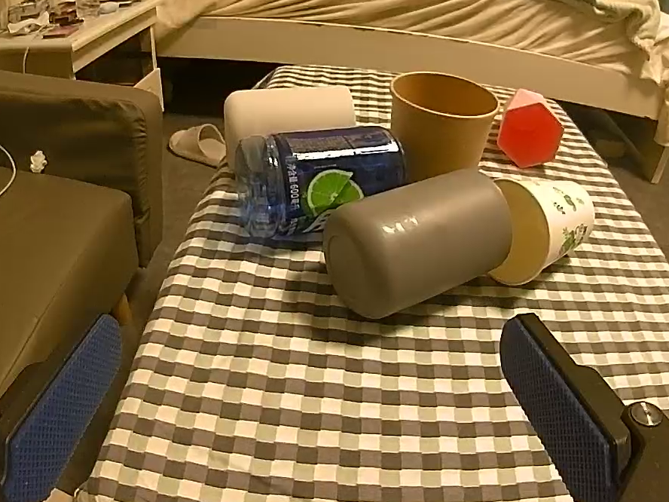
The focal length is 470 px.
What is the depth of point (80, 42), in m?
0.884
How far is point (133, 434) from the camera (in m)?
0.193
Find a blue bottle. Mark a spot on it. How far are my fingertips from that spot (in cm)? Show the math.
Where the fingertips would meet: pixel (308, 305), depth ≈ 13.1 cm
Blue bottle: pixel (298, 176), depth ≈ 29.2 cm
Forward = object depth - fingertip depth = 29.2 - 13.1 = 16.1 cm
Right of the fingertips ≈ -0.6 cm
Down from the fingertips ≈ -4.0 cm
Straight-line distance = √(forward² + right² + down²) = √(16.1² + (-0.6)² + (-4.0)²) = 16.6 cm
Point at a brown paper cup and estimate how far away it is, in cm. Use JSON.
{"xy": [449, 118], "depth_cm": 31.1}
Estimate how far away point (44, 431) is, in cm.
6.9
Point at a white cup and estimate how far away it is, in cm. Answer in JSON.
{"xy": [550, 213], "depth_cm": 26.2}
